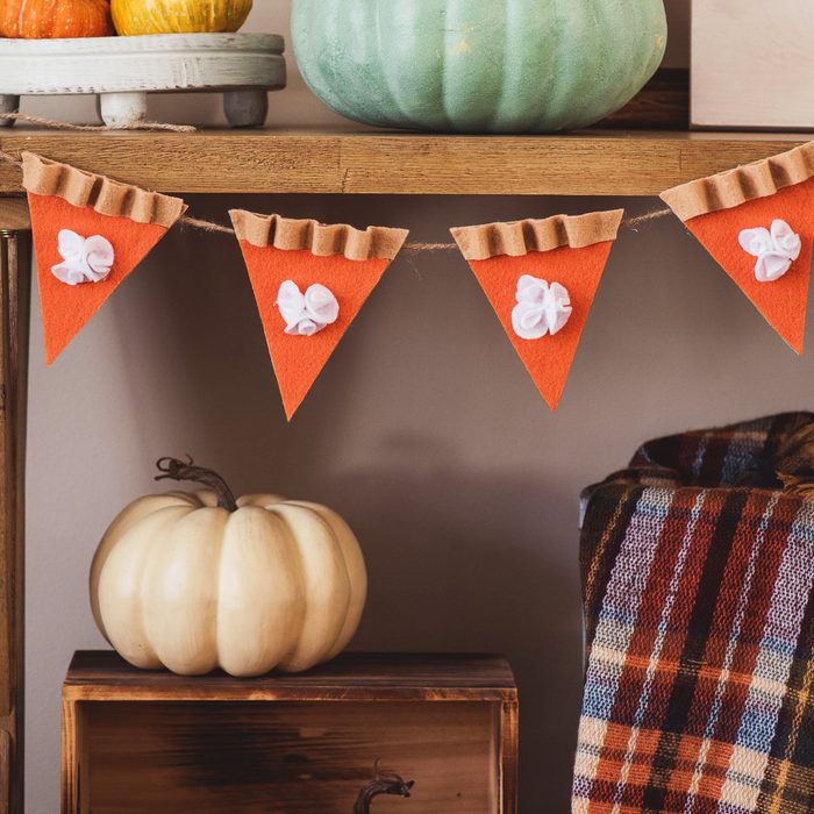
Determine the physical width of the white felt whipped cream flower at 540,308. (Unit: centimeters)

about 4.3 cm

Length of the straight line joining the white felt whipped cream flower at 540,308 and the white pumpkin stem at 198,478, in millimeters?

about 330 mm

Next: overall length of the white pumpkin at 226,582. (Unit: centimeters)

about 20.5 cm

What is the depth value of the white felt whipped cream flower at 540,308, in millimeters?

about 1247 mm

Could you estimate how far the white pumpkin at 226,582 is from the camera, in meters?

about 1.317 m

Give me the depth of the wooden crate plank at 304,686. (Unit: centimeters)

about 132.6 cm

